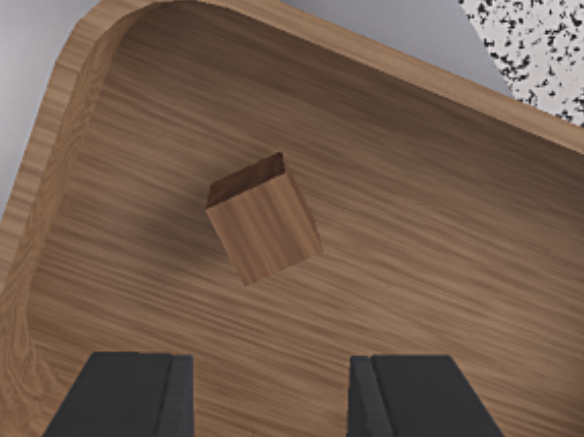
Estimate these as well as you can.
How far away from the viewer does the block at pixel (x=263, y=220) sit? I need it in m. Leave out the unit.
0.188
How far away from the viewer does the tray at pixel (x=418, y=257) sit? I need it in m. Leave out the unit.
0.221
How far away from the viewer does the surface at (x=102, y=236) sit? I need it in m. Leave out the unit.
0.213
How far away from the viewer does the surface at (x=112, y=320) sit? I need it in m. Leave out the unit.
0.222
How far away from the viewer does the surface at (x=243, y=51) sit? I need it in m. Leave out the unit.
0.199
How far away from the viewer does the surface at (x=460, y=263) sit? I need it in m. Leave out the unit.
0.222
